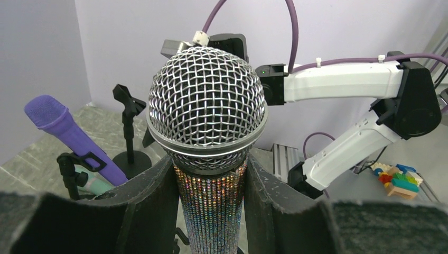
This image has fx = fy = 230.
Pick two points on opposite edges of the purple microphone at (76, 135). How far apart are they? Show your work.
True size ≈ 18.5 cm
Edge pixels: (30, 101), (117, 166)
Size in the image = √((117 − 30)² + (166 − 101)²) = 109 px
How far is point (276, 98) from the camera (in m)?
0.409
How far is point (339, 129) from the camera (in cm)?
77.8
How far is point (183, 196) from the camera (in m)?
0.076
